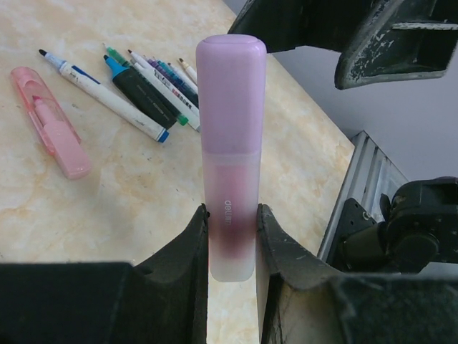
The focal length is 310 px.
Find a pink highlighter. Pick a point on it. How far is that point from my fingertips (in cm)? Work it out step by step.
Where the fingertips would meet: at (235, 212), depth ~ 14.9 cm
Pink highlighter: at (231, 54), depth ~ 9.8 cm
Ahead = object depth - fingertip depth = 9.8 - 14.9 = -5.1 cm
Right of the fingertips ~ -0.1 cm
Down from the fingertips ~ -5.7 cm
Distance = sqrt(ahead**2 + right**2 + down**2) = sqrt((-5.1)**2 + (-0.1)**2 + (-5.7)**2) = 7.6 cm
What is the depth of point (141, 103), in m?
0.320
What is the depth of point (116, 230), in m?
0.257
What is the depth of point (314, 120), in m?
0.542
